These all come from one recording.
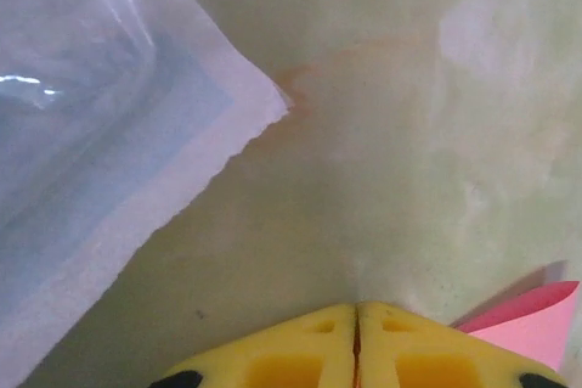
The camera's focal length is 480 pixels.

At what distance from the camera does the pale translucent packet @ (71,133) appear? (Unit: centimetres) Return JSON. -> {"estimate_cm": 5.3}
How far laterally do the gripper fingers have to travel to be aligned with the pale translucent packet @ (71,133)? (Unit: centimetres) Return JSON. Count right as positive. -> {"right_cm": -3.2}
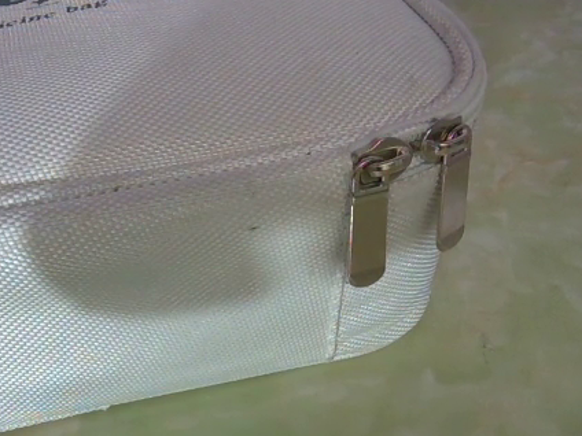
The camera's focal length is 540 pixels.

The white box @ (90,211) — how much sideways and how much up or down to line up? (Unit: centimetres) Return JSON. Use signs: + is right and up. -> {"right_cm": -3.8, "up_cm": 2.5}
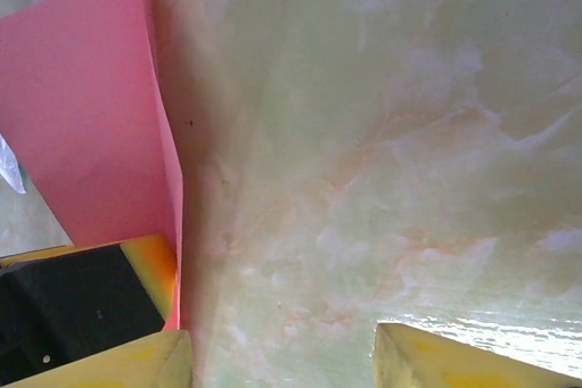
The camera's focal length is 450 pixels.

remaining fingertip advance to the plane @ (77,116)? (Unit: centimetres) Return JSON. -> {"estimate_cm": 11.5}
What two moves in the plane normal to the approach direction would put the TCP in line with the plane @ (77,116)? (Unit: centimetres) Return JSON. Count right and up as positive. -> {"right_cm": -8.7, "up_cm": 1.4}
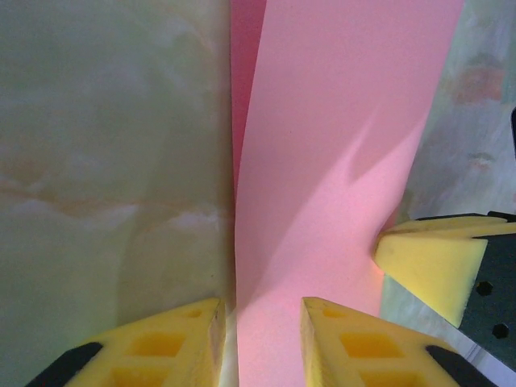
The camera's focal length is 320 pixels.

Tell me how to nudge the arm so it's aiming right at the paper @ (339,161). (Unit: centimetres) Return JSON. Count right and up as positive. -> {"right_cm": 2.7, "up_cm": 2.7}
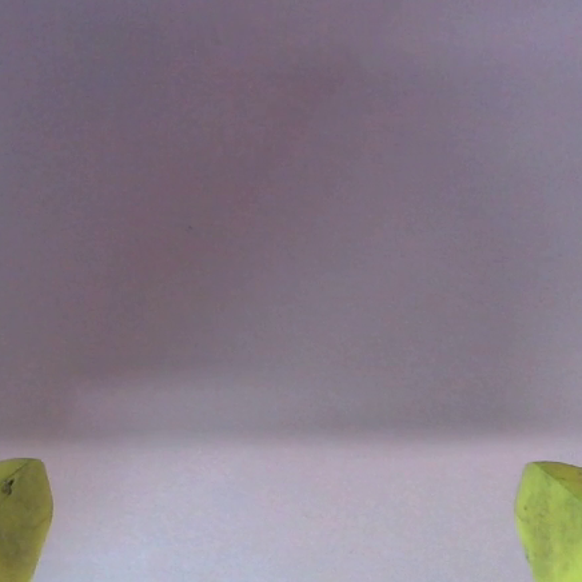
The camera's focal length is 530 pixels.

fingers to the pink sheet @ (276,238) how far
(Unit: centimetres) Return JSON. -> {"estimate_cm": 4.0}
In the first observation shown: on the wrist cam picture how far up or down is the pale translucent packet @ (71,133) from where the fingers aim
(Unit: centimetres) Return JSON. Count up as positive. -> {"up_cm": 4.8}
